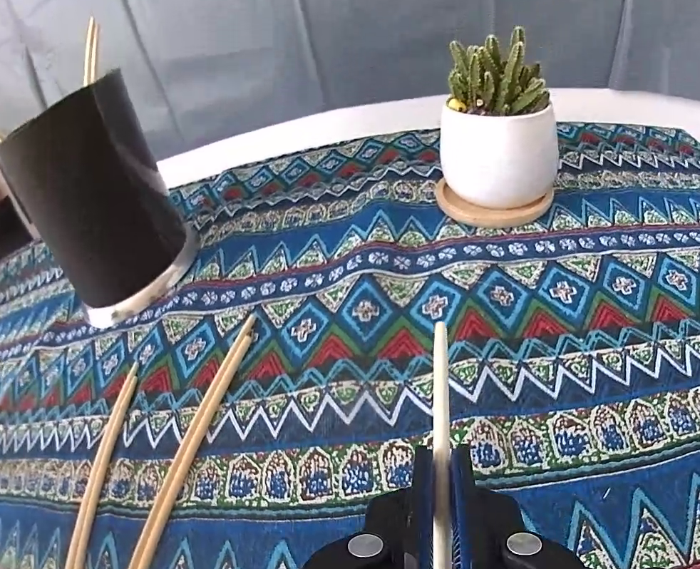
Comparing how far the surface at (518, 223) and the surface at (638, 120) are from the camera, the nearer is the surface at (518, 223).
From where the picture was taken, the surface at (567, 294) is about two hundred fifteen millimetres away.
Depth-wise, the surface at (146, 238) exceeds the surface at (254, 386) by seventy-eight millimetres.
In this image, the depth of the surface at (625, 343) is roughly one hundred eighty-two millimetres.
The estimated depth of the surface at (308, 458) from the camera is one hundred eighty millimetres.
